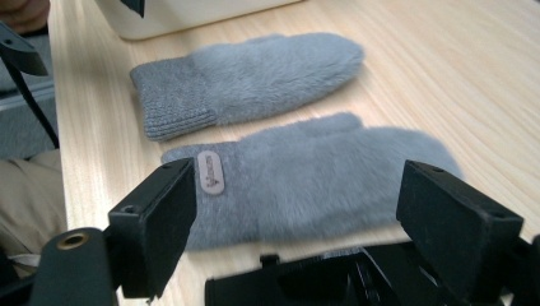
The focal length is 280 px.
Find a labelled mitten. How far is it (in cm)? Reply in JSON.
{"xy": [242, 82], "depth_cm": 25.2}
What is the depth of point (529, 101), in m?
0.28
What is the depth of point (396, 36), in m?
0.33
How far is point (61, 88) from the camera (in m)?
0.28
